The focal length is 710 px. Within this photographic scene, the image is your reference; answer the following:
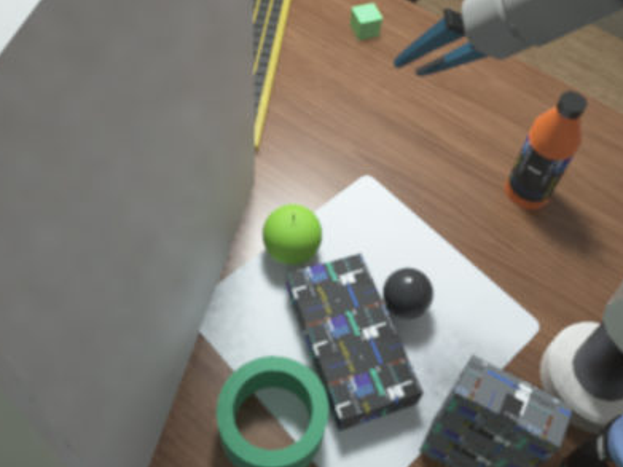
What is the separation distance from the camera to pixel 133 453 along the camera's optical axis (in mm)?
634

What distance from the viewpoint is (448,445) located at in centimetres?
67.5

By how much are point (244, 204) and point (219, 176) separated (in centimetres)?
16.9

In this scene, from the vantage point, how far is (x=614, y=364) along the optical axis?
0.671 m

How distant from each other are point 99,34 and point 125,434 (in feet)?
1.171

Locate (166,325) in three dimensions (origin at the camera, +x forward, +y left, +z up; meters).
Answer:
(0.636, 0.127, -0.081)

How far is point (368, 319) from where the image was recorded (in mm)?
760

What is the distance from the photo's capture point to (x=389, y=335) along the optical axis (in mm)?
752

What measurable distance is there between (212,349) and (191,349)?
22mm

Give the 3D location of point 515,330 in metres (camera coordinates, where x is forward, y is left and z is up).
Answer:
(0.801, -0.227, -0.108)

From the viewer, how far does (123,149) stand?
1.402ft

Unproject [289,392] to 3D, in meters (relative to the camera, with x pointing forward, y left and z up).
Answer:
(0.750, 0.023, -0.163)

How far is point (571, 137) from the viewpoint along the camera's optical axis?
30.77 inches

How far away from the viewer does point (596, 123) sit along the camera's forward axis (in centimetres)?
97.3

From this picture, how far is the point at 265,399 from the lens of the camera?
0.745m
